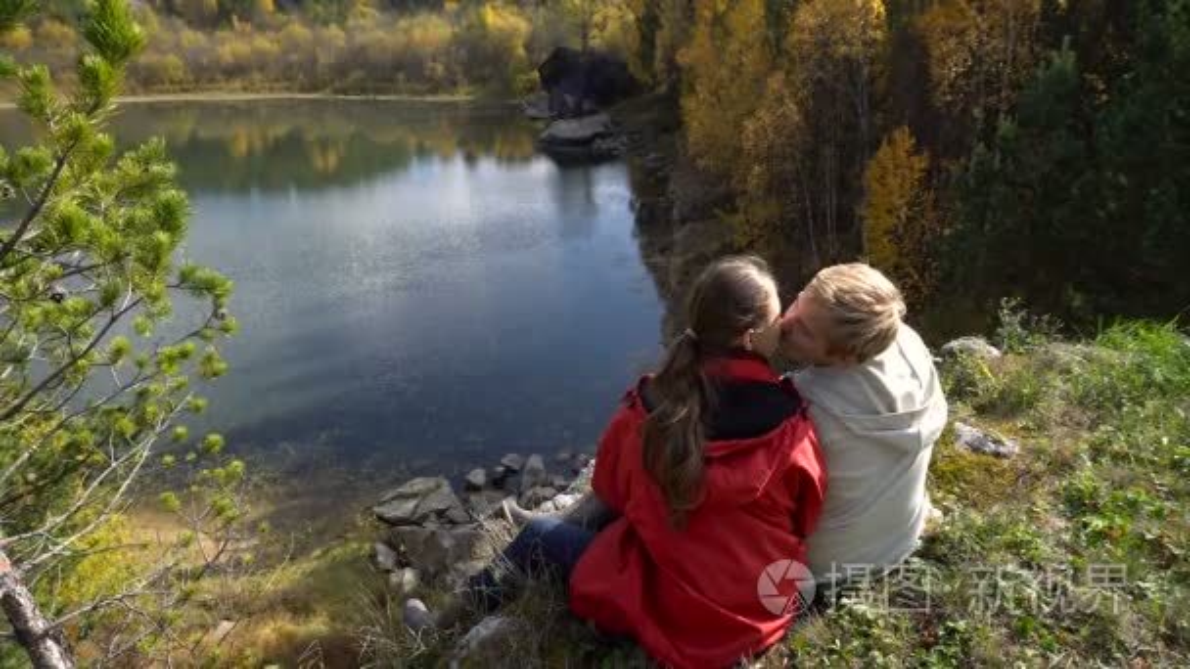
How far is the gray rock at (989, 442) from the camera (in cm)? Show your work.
Opposite edges: (952, 429), (1018, 453)
Real size: about 36.1 cm
Size in the image = sqrt((1018 - 952)^2 + (453 - 429)^2) = 70 px
Focal length: about 830 px
Distance = focal length * real size / size in the image = 830 * 36.1 / 70 = 428.0 cm
